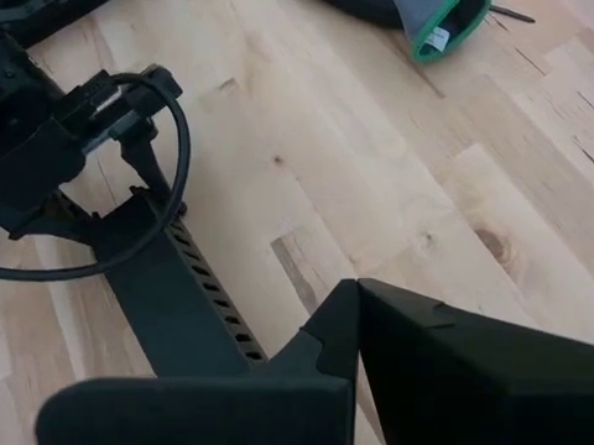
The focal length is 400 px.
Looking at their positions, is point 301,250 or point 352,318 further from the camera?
point 301,250

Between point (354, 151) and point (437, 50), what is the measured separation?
0.11 m

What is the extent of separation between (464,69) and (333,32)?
12.1cm

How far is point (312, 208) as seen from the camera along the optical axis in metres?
0.31

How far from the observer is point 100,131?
255mm

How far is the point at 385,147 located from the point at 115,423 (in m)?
0.30

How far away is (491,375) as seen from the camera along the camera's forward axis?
0.04 meters

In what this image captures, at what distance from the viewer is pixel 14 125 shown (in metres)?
0.22

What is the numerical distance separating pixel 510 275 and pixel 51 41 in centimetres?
49.2

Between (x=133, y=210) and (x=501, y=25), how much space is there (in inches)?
13.18

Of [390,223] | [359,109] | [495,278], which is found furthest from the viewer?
[359,109]

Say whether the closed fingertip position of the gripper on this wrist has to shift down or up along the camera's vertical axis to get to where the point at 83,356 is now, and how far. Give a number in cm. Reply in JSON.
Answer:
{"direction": "down", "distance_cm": 8.5}

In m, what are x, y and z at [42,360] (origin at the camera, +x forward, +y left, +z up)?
(0.321, 0.199, -0.108)

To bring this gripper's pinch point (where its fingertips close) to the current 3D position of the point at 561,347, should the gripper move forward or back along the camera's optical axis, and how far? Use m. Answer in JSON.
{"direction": "back", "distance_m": 0.057}

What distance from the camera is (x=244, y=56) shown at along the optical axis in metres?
0.37

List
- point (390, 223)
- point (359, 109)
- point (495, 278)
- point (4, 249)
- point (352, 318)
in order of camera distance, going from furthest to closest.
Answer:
point (4, 249) → point (359, 109) → point (390, 223) → point (495, 278) → point (352, 318)

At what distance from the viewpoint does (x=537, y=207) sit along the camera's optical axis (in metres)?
0.28

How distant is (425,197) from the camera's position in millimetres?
296

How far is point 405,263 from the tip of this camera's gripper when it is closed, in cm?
18.6

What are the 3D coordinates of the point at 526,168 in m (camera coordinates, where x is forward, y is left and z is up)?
(0.286, -0.170, 0.040)

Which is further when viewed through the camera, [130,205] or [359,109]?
[359,109]

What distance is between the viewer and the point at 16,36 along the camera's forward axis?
0.42m

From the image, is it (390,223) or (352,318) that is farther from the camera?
(390,223)

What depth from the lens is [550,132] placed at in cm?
29.0

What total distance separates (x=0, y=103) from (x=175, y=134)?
0.470 ft

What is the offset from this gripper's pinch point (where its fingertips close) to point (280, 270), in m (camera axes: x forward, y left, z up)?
(0.194, 0.028, -0.017)

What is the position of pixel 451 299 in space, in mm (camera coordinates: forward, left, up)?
(269, -106, -53)
